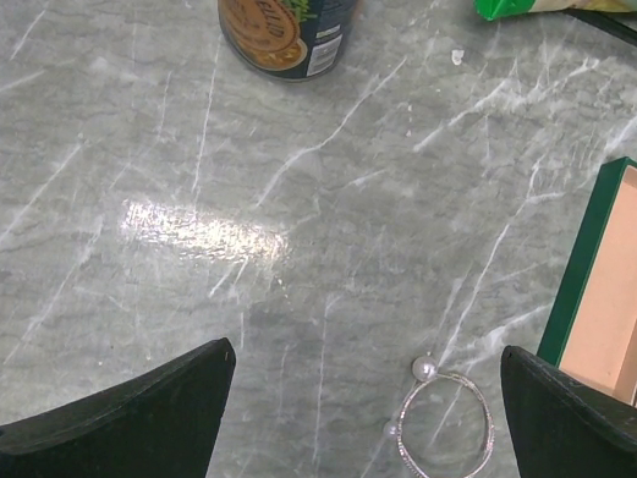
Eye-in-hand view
how far sideways is the pearl bead located at (424,367) from the tool tip
a. left 3 centimeters b. right 3 centimeters
b
Is the tin can located on the left relative to the gripper in this image?
a. Yes b. No
a
For this image, determine the depth of the tin can.
a. 3 centimeters b. 6 centimeters c. 23 centimeters d. 12 centimeters
c
Checking: how far is the pearl bead located at (424,367) from my camera right now?
a. 29 centimeters b. 14 centimeters
a
